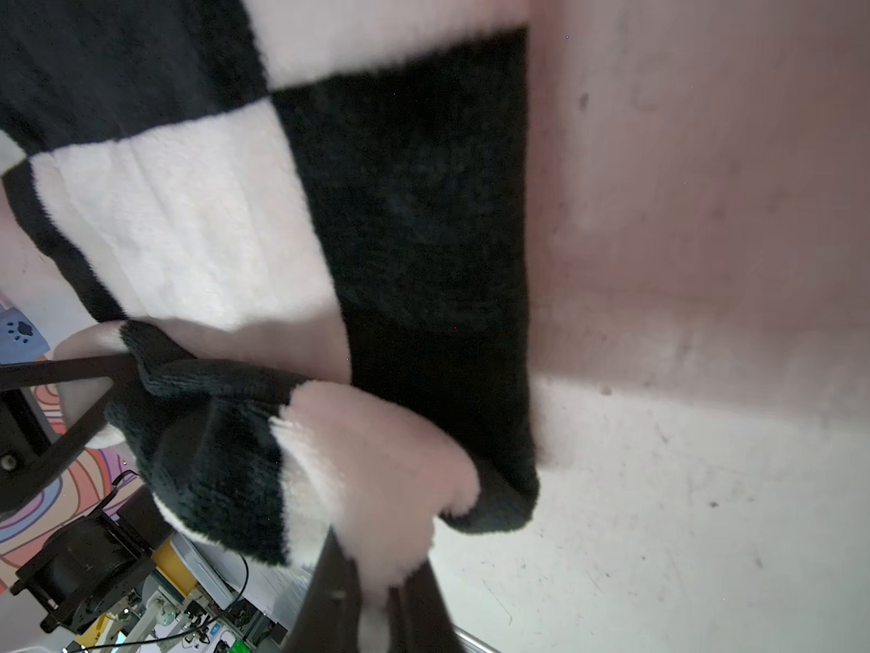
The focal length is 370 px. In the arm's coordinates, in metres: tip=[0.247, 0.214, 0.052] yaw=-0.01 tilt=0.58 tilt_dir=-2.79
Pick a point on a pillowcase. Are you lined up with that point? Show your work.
Pillowcase: pixel (413, 197)
Where the gripper would land: (452, 424)
Offset right in the picture ~ -0.014 m
Offset up in the picture ~ 0.071 m
Picture right, in the arm's axes = (cos(yaw), sin(yaw)) = (cos(-0.01), sin(-0.01)) = (1.000, -0.010)
Picture up, in the arm's axes = (-sin(yaw), cos(yaw)) = (0.010, 1.000)
Move = offset right * picture right + offset up * picture up = -0.014 * (1.000, -0.010) + 0.071 * (0.010, 1.000) = (-0.013, 0.071) m
Goal = tip + move = (0.247, 0.214) + (-0.013, 0.071) = (0.234, 0.285) m
Length of the move = sqrt((-0.013)**2 + 0.071**2) = 0.072 m
Lined up (within 0.02 m)? 0.072 >= 0.02, so no
